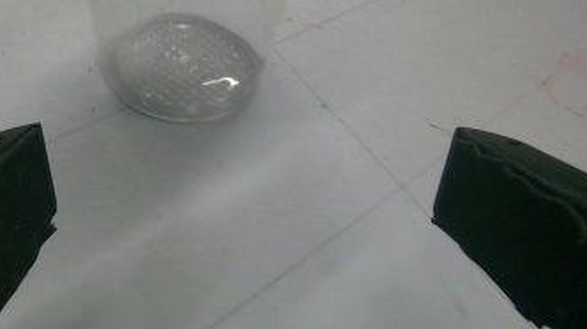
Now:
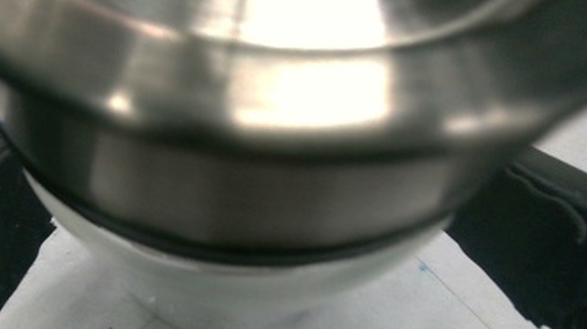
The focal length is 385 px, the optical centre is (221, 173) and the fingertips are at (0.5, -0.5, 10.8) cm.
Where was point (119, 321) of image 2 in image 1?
[100, 105]
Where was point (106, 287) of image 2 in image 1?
[92, 84]
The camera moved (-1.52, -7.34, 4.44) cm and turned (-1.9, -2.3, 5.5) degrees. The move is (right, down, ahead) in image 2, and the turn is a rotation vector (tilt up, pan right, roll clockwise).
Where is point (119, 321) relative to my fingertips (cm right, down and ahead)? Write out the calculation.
In image 1: (100, 105)
Lens distortion: small
Without the rotation = (100, 105) rotated by (1.9, 2.3, -5.5) degrees = (110, 104)
Shift in y = 104 - 321 = -217 px
Pixels from centre = 104 - 173 = -69 px
Depth = (focal length × move down - pixels from centre × move ahead) / shift = (385 × (-7.34) - (-69) × 4.44) / (-217) = (-2825.9 - (-306.36)) / (-217) = -2519.54 / (-217) = 11.6 cm
Right of the camera = (x - centre x) × depth / focal length = (119 - 221) × 11.6 / 385 = -3.1 cm
Down from the camera = (y - centre y) × depth / focal length = (321 - 173) × 11.6 / 385 = 4.5 cm
Offset = (right, down, depth) - fingertips = (-3.1, 4.5, 11.6) - (0.5, -0.5, 10.8) = (-3.6, 5.0, 0.8) cm
Would closing now pinch that exact spot? no
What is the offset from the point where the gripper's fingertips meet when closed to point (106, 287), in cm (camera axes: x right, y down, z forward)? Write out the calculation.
In image 1: (92, 84)
Lens distortion: small
Without the rotation = (92, 84) rotated by (1.9, 2.3, -5.5) degrees = (100, 84)
Shift in y = 84 - 287 = -203 px
Pixels from centre = 84 - 173 = -89 px
Depth = (focal length × move down - pixels from centre × move ahead) / shift = (385 × (-7.34) - (-89) × 4.44) / (-203) = (-2825.9 - (-395.16)) / (-203) = -2430.74 / (-203) = 12.0 cm
Right of the camera = (x - centre x) × depth / focal length = (106 - 221) × 12.0 / 385 = -3.6 cm
Down from the camera = (y - centre y) × depth / focal length = (287 - 173) × 12.0 / 385 = 3.6 cm
Offset = (right, down, depth) - fingertips = (-3.6, 3.6, 12.0) - (0.5, -0.5, 10.8) = (-4.1, 4.1, 1.2) cm
Would closing now pinch that exact spot? no
